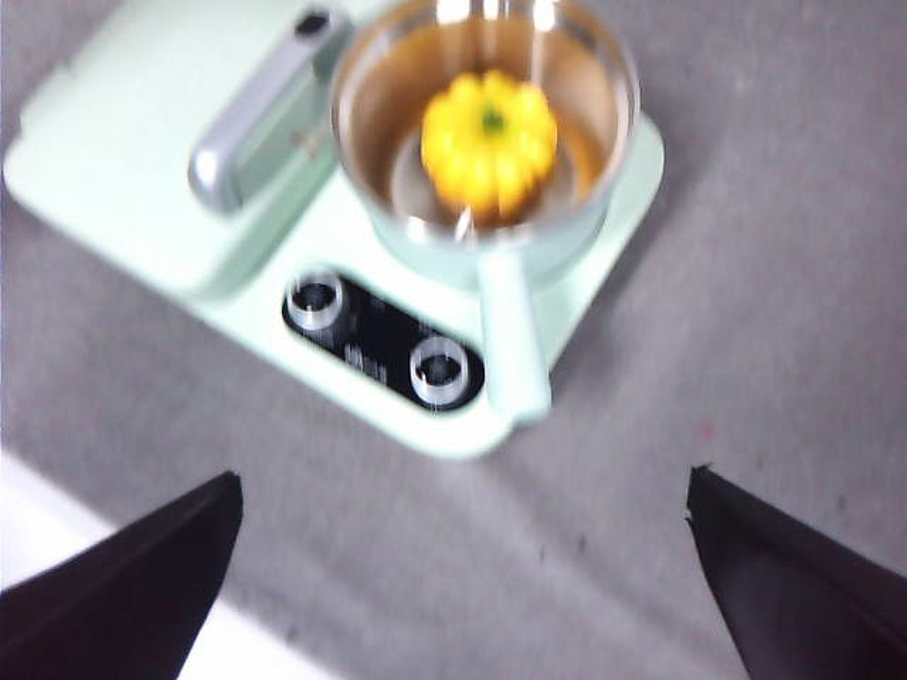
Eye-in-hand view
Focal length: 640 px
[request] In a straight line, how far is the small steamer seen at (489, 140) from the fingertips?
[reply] 0.268 m.
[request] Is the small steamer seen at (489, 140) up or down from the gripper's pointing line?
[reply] Up.
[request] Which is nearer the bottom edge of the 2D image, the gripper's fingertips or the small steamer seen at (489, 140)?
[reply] The gripper's fingertips.
